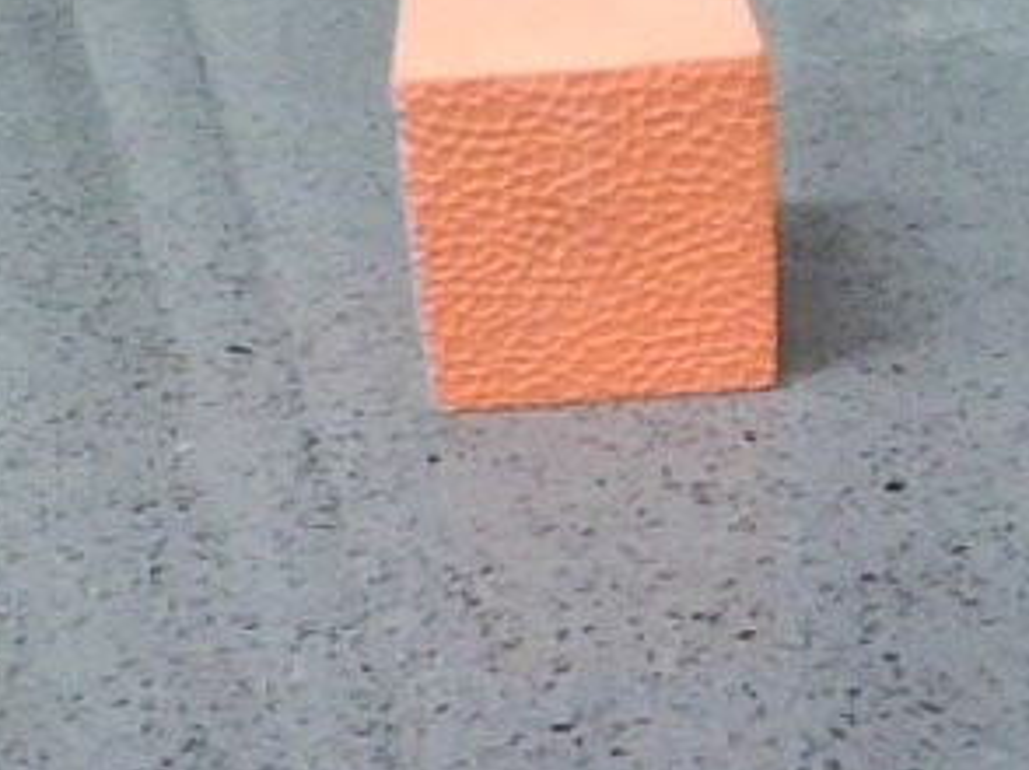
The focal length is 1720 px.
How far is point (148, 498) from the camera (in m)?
0.280
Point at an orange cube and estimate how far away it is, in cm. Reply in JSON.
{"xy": [582, 103], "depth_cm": 26.7}
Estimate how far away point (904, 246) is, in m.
0.341
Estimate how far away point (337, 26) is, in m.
0.488
